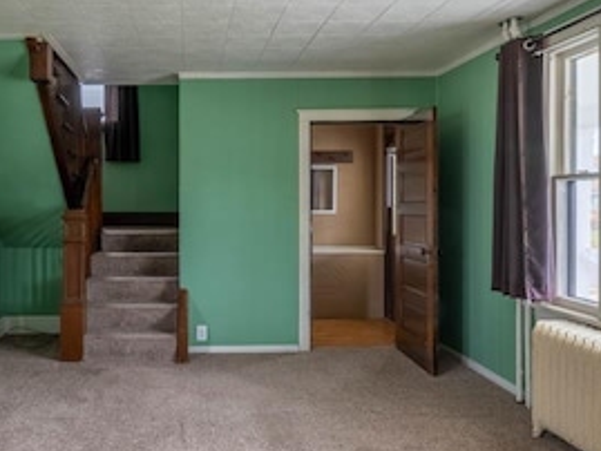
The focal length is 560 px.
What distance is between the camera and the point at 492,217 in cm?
394

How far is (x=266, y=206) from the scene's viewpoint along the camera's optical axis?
15.6 ft

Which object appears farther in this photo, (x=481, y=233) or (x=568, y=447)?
(x=481, y=233)

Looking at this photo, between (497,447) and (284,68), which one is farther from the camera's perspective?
(284,68)

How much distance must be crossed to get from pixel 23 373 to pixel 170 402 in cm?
125

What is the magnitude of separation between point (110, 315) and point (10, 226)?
1397mm

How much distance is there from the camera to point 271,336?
4784 millimetres

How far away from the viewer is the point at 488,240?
14.0ft

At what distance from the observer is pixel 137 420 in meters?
3.14

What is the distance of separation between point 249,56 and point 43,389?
110 inches

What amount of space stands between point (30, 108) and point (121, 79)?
1045 millimetres

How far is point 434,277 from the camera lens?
4.39 m

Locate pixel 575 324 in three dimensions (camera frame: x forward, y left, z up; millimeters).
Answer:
(3207, -1335, -496)

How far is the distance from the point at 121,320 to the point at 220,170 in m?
1.50

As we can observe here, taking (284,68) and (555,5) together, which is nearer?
(555,5)

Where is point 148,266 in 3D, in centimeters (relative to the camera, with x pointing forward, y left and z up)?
(492, 142, -37)

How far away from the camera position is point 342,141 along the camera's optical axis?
6.94 meters

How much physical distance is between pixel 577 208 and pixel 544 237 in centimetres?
30

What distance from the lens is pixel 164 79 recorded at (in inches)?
185

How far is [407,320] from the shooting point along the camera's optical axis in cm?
483

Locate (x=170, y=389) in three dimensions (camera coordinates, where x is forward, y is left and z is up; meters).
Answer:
(3.71, 0.91, -1.10)
